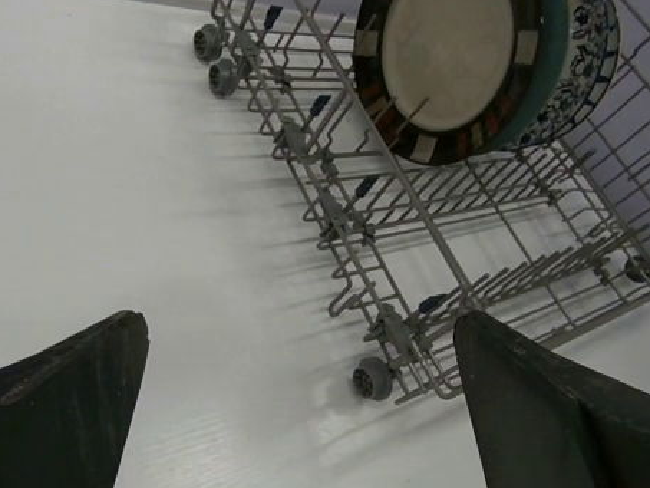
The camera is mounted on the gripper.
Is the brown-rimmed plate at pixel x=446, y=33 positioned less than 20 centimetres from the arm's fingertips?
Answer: No.
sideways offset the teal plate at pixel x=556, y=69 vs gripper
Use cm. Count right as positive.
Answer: +20.9
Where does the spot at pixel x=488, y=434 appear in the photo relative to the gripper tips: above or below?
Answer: Below.
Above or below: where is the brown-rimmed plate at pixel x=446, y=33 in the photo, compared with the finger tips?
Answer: Above.
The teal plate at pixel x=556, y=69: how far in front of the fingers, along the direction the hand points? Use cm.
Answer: 34.7
